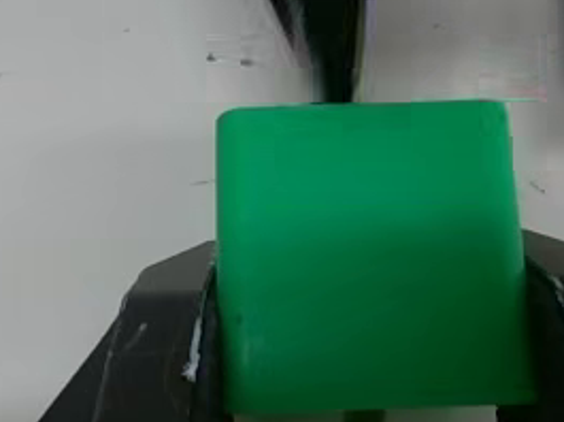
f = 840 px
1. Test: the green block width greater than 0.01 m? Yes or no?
yes
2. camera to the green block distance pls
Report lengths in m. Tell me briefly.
Estimated at 0.078 m.
